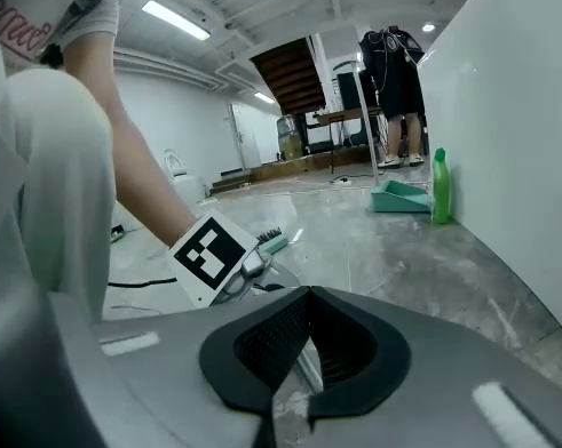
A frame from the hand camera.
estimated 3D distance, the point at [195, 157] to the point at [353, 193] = 3.397 m.
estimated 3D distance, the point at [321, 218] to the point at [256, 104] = 6.099 m.
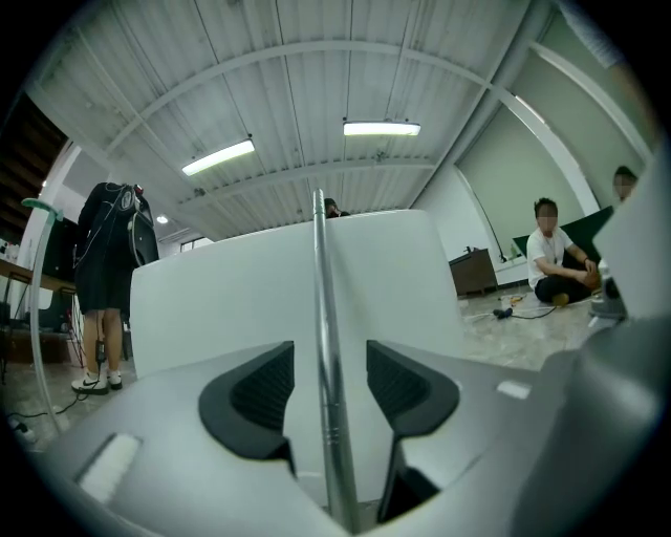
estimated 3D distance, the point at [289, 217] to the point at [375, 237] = 3.972 m.
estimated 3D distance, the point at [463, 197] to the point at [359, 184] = 2.105 m.
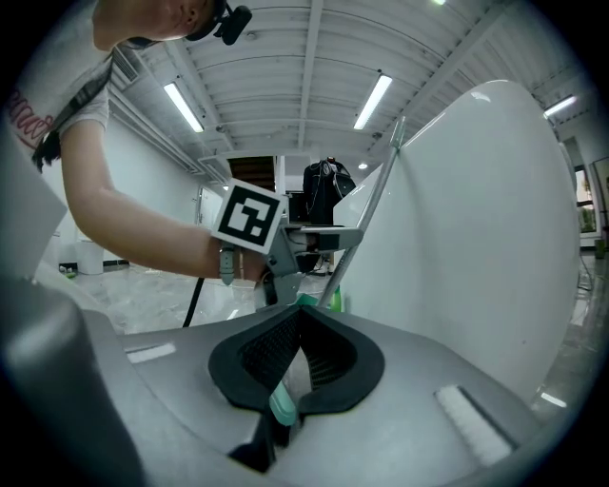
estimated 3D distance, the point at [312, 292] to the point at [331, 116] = 3.043 m.
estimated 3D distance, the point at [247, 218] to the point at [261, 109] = 3.082 m.
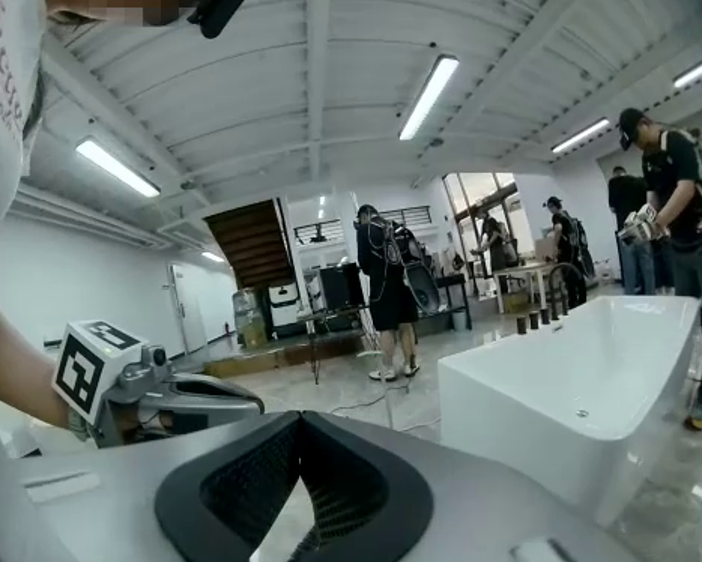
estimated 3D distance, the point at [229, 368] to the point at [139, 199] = 2.786 m.
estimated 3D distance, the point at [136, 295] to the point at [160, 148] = 2.377 m.
